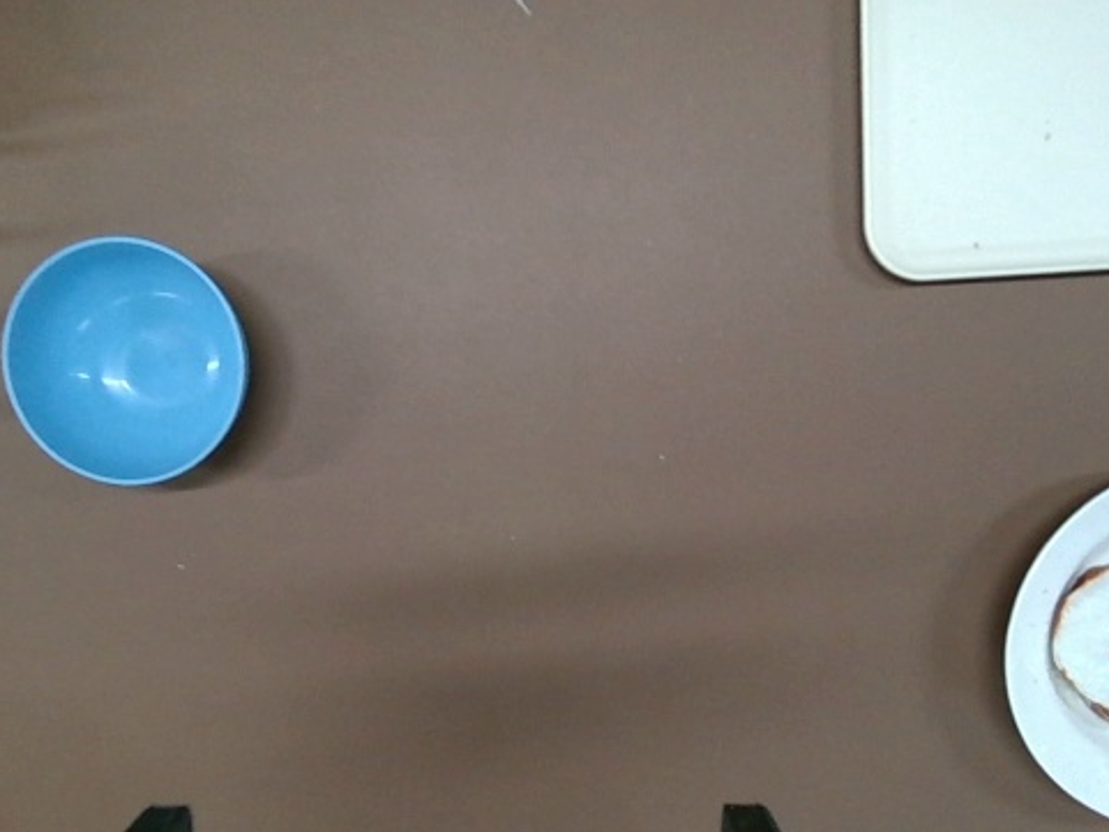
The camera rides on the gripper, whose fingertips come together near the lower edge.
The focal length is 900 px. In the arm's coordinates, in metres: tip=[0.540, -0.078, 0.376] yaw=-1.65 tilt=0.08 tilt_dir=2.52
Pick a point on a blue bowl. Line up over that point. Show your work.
Blue bowl: at (123, 339)
Spot straight below the gripper: (525, 493)
Gap right in the picture ≈ -0.234 m
Gap up in the picture ≈ 0.096 m
Picture right, in the arm's axes = (cos(yaw), sin(yaw)) = (cos(-1.65), sin(-1.65)) = (-0.079, -0.997)
Picture up, in the arm's axes = (-sin(yaw), cos(yaw)) = (0.997, -0.079)
Move = gap right * picture right + gap up * picture up = -0.234 * (-0.079, -0.997) + 0.096 * (0.997, -0.079) = (0.114, 0.226) m
Target = tip + move = (0.540, -0.078) + (0.114, 0.226) = (0.654, 0.148) m
Distance to move = sqrt(0.114^2 + 0.226^2) = 0.253 m
Lined up to begin with (within 0.02 m)? 0.253 >= 0.02, so no
